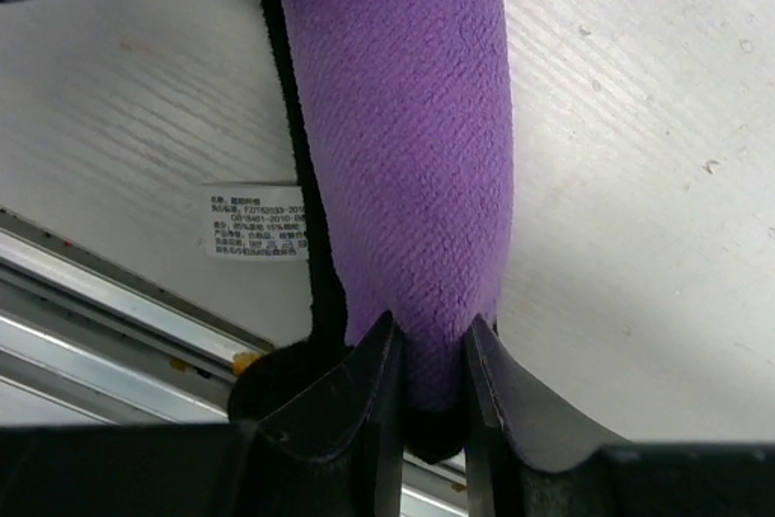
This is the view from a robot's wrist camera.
(1) pointing line of jaws within 3 cm of the purple towel located at (399,111)
True or false?
Solution: False
(2) What's the camera's distance to the purple towel located at (399,111)?
Solution: 12.2 cm
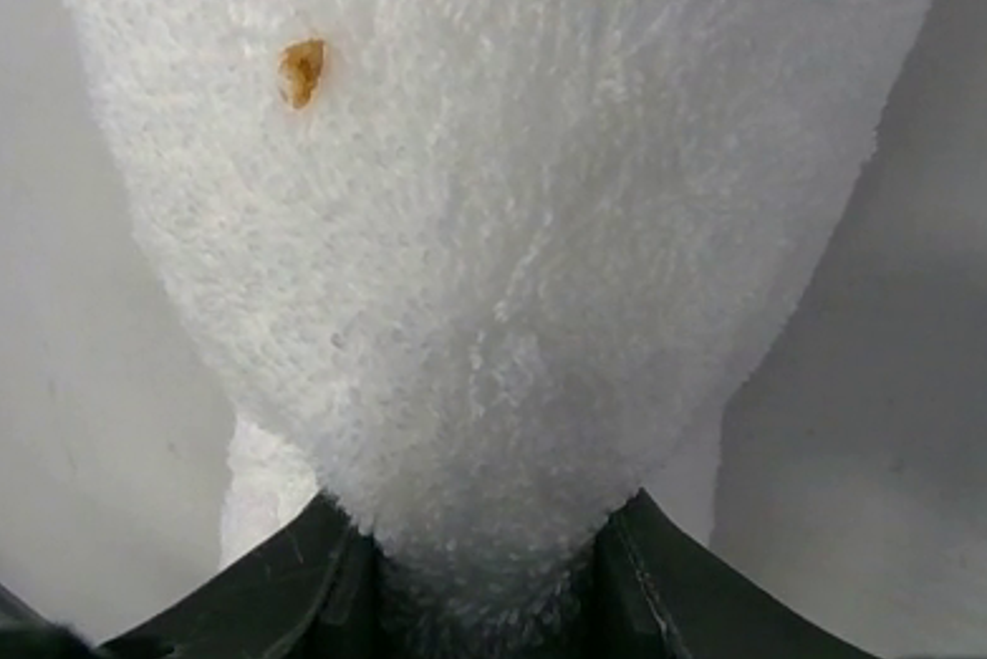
(3) What's the camera's distance to the terry cloth located at (506,104)?
Solution: 8.0 cm
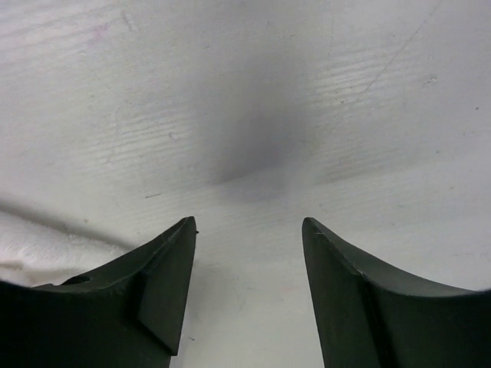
(4) What's the camera's distance to the white towel located at (39,247)?
Solution: 19.8 cm
